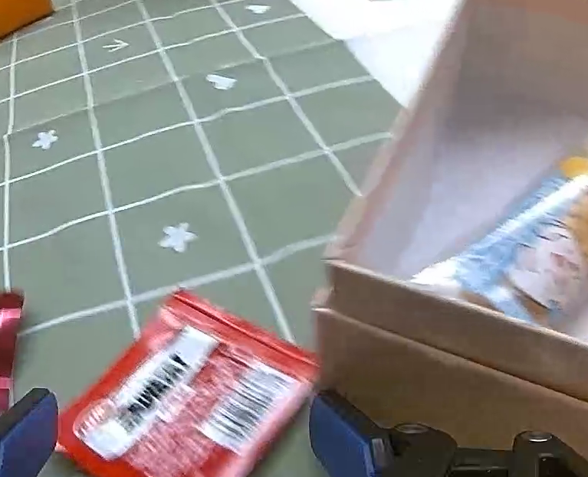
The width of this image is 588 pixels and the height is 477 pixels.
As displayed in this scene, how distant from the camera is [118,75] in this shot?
32.4cm

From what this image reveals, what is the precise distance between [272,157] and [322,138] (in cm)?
2.6

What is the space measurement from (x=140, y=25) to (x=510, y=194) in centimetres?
27.2

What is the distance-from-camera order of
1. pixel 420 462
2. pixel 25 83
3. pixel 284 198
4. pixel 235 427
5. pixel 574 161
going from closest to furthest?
pixel 420 462 < pixel 235 427 < pixel 574 161 < pixel 284 198 < pixel 25 83

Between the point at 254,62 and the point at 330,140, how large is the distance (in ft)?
0.283

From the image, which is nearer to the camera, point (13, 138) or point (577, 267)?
point (577, 267)

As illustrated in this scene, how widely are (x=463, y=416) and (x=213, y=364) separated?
3.18 inches

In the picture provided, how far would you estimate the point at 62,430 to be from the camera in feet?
0.529

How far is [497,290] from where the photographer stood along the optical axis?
0.159 m

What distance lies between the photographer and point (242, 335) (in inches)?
7.36

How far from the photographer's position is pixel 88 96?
310 mm

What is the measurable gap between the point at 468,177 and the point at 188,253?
4.78 inches

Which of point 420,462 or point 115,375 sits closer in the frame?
point 420,462

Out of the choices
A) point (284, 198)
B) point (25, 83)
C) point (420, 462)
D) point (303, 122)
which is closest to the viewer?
point (420, 462)

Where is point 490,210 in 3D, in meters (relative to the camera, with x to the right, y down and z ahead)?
(0.081, -0.012, 0.224)

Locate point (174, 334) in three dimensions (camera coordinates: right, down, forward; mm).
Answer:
(-40, 33, 188)

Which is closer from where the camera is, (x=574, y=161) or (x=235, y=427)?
(x=235, y=427)

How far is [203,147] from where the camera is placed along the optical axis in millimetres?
265

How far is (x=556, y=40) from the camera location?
0.789ft

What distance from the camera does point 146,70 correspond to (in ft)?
1.062

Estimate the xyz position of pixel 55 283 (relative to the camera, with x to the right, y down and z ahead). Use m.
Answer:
(-0.094, 0.018, 0.213)

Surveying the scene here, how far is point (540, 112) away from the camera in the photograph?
0.842 ft

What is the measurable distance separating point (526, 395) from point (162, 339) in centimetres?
11.8
